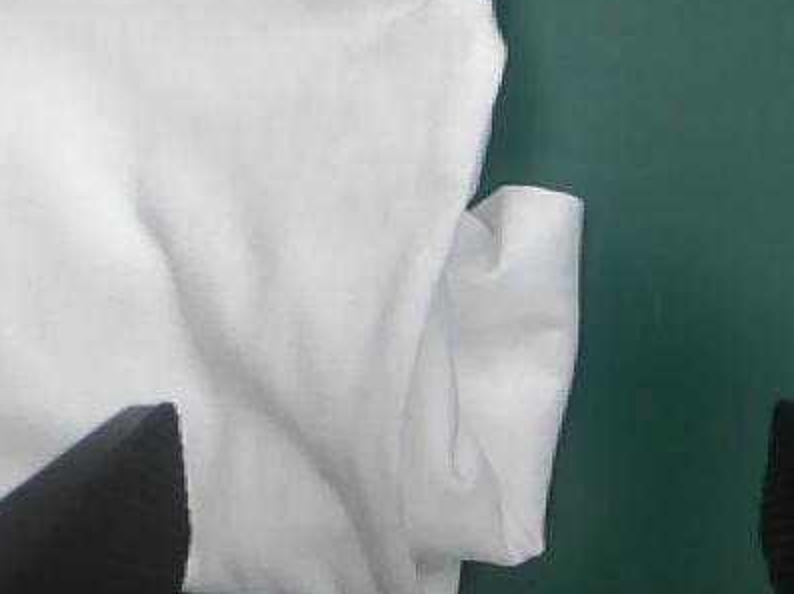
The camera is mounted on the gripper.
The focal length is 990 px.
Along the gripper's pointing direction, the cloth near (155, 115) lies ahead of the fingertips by 7.1 inches.
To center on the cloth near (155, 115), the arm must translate left.
